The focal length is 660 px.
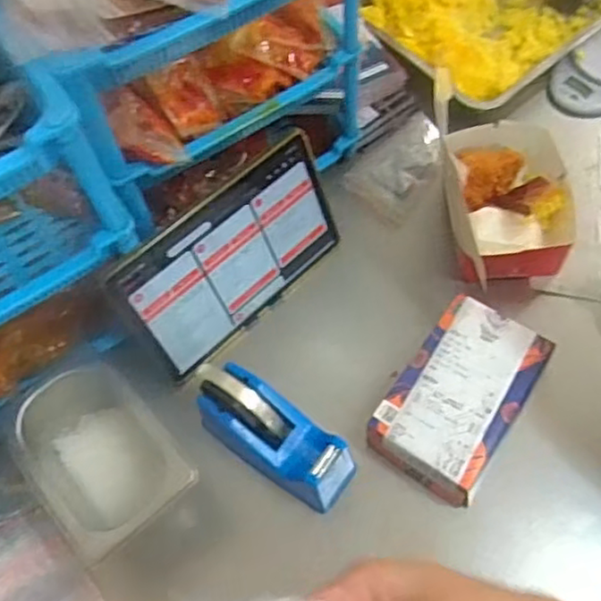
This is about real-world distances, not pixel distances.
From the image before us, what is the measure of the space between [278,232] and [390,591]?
0.46 metres

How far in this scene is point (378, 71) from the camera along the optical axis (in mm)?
819

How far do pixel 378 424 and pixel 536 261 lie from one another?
26.0 cm

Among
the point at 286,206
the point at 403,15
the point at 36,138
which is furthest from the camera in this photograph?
the point at 403,15

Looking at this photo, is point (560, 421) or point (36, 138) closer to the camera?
point (36, 138)

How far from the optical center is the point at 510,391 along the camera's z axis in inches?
24.81

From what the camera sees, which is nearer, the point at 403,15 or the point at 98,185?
the point at 98,185

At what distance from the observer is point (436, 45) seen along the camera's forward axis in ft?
2.87

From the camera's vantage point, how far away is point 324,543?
708 millimetres

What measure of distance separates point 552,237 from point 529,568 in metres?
0.36

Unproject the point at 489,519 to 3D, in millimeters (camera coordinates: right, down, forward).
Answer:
(187, 216, 653)

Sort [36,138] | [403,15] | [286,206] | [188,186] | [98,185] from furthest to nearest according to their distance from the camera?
[403,15], [188,186], [286,206], [98,185], [36,138]

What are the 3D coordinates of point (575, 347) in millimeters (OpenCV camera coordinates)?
(295, 50, 696)

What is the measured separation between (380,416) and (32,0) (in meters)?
0.46

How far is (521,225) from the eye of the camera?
738mm

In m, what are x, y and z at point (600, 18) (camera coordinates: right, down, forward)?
(0.436, -0.410, 0.923)

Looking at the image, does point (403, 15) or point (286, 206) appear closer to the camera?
point (286, 206)

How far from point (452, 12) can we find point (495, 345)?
53.7 centimetres

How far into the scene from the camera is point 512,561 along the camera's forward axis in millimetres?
633

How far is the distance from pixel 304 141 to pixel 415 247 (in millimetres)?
198

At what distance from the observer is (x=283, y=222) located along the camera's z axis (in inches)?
28.21

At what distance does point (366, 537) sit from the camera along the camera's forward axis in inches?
27.43

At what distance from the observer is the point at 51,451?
669 mm
